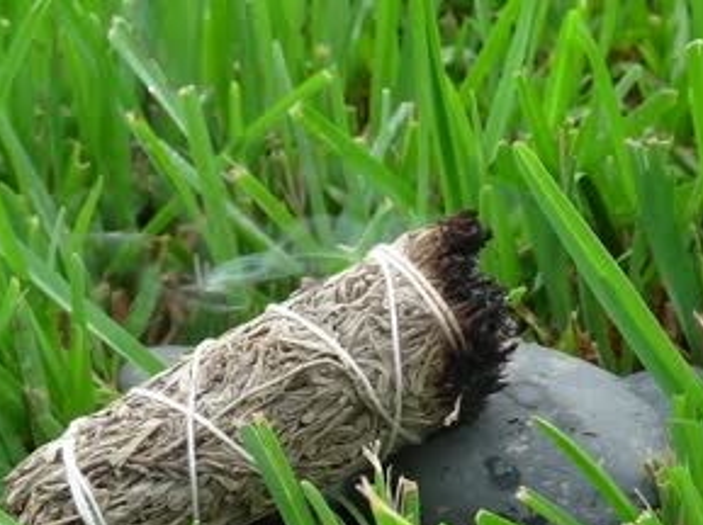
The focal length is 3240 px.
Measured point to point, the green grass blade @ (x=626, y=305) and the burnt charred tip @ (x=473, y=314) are 1.3 in apart.
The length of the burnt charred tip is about 1.5 in.
